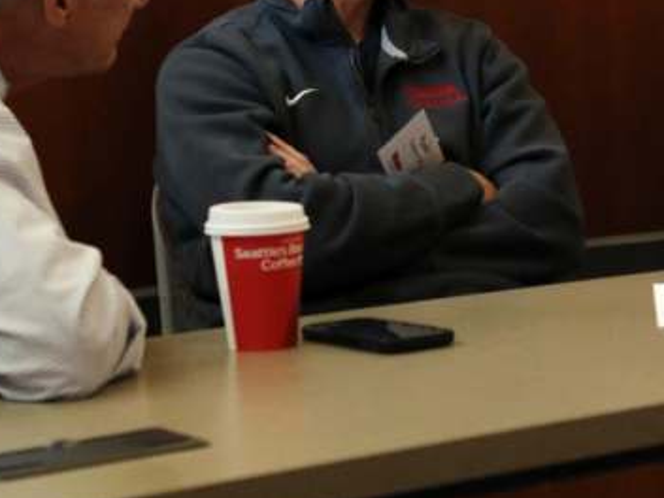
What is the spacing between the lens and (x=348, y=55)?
5.51 m

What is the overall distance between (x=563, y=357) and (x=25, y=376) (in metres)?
0.50

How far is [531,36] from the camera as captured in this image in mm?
6224

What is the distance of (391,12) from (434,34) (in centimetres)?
7

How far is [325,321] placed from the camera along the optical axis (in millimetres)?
3988

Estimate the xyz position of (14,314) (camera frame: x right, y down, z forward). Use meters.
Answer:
(-0.26, 0.05, 3.37)

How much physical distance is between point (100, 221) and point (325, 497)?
2786 millimetres

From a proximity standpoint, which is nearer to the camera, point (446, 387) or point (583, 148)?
point (446, 387)

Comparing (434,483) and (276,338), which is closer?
(434,483)

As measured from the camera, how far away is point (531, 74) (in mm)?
6221

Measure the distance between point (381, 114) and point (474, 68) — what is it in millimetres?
207

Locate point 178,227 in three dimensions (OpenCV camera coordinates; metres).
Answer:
(-0.20, -0.03, 5.25)

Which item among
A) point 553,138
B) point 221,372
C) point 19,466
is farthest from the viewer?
point 553,138

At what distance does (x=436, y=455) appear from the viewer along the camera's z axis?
298cm

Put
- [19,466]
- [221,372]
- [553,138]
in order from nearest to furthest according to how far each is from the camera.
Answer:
[19,466], [221,372], [553,138]

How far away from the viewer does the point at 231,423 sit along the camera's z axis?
3179 mm

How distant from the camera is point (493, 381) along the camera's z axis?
340 centimetres

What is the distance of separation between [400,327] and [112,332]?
0.46 metres

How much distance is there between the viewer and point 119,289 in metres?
3.56

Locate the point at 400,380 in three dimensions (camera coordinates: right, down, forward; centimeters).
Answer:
(6, 11, 345)

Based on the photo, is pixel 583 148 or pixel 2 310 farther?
pixel 583 148

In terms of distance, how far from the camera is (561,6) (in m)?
6.26

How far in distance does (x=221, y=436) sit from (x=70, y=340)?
31 centimetres
